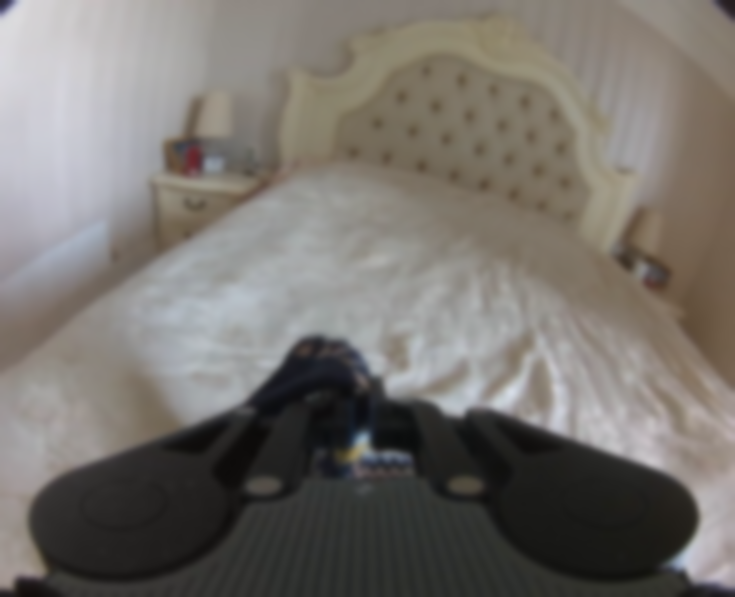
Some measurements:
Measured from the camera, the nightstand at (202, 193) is one hundred thirty-three centimetres away.
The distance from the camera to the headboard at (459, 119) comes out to one hundred thirty-three centimetres.
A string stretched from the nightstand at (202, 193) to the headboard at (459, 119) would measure one hundred nineteen centimetres.
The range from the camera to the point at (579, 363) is sixty-five centimetres.
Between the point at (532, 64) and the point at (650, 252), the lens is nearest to the point at (532, 64).
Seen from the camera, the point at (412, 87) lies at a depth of one hundred twenty-eight centimetres.
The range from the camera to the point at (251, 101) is one hundred forty-three centimetres.
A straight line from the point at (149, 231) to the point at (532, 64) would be one hundred ninety-eight centimetres long.
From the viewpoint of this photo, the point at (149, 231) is one hundred forty centimetres away.
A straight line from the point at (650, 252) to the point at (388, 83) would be one hundred sixty-two centimetres long.
